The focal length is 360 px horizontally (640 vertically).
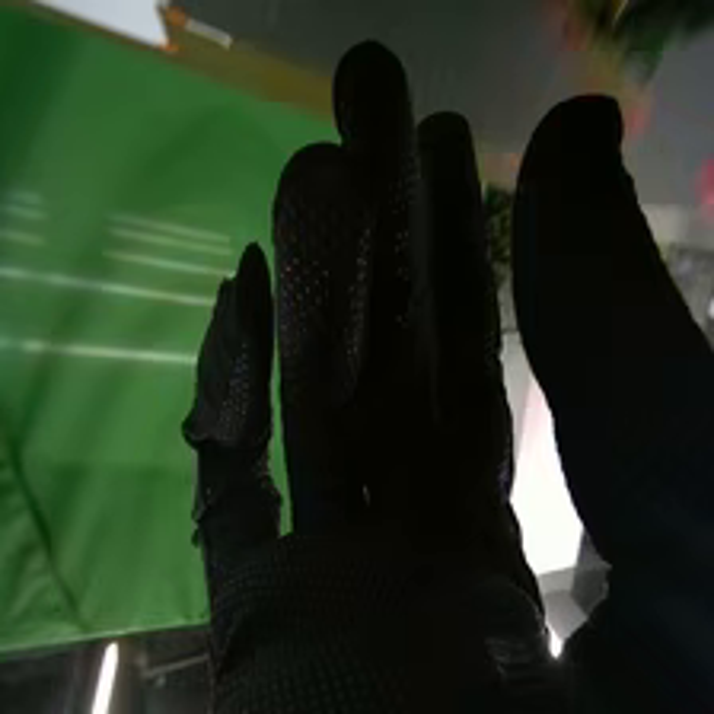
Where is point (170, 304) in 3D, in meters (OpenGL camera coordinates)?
(-0.589, 0.087, -1.111)

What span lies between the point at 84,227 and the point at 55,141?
13.3 centimetres

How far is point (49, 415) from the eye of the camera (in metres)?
1.022

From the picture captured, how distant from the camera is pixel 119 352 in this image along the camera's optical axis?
107.2 centimetres

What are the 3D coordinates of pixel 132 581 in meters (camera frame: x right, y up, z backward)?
(-0.757, -0.424, -1.184)

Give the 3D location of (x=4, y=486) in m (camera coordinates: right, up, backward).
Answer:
(-0.997, -0.208, -1.004)

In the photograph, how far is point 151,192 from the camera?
3.426 ft

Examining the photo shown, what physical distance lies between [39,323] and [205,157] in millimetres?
514

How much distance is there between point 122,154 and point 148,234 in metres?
0.135

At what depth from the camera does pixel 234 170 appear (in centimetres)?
112.5

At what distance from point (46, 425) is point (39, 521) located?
169 millimetres

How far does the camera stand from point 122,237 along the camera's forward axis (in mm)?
1033

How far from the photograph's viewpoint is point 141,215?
104.3 centimetres

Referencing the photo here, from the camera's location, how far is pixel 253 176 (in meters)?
1.151

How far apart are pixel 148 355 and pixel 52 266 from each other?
266 millimetres

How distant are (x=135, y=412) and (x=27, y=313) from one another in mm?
299

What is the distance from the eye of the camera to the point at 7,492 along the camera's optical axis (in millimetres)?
1010

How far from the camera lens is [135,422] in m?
1.119
